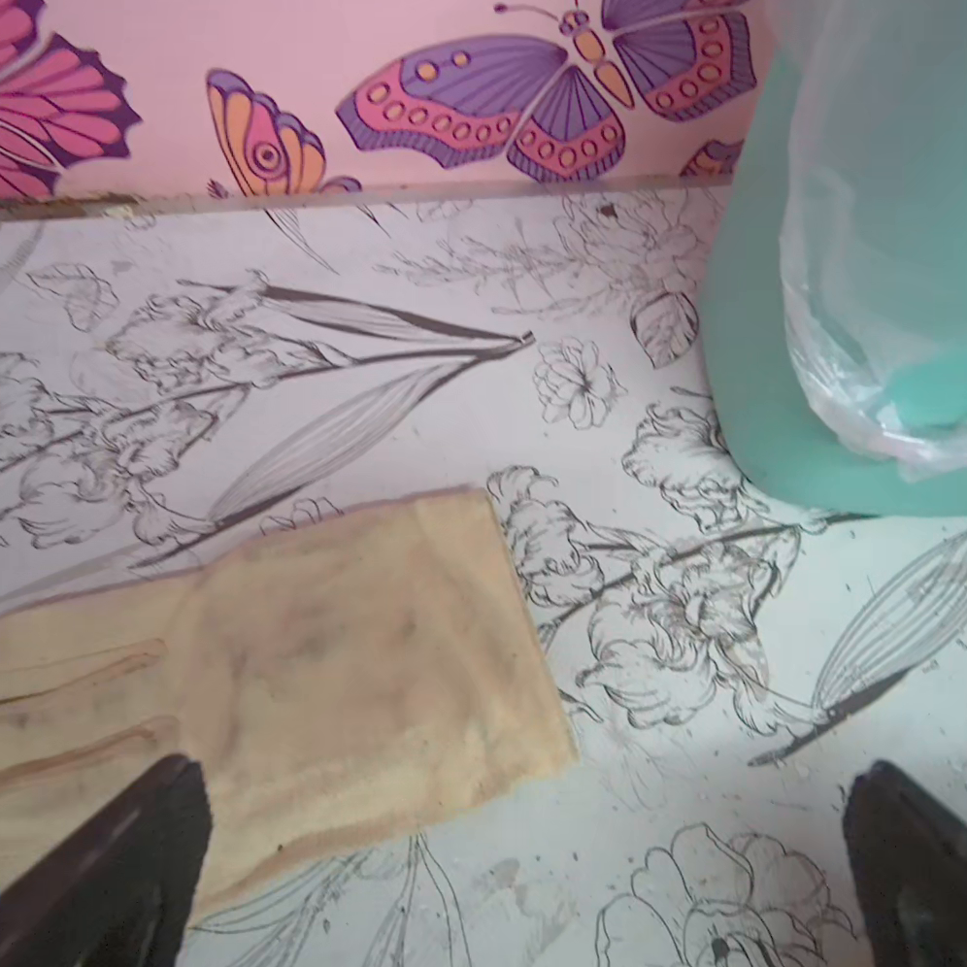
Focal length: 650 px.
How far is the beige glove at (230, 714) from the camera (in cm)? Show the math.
True size ≈ 12.7 cm
Opposite edges: (183, 572), (284, 873)
Size in pixels = sqrt((284 - 183)^2 + (873 - 572)^2) = 317 px
Distance from the camera = focal length * true size / size in pixels = 650 * 12.7 / 317 = 26.0 cm
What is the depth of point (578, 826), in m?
0.27
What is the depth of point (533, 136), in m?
0.50
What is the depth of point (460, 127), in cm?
48.3
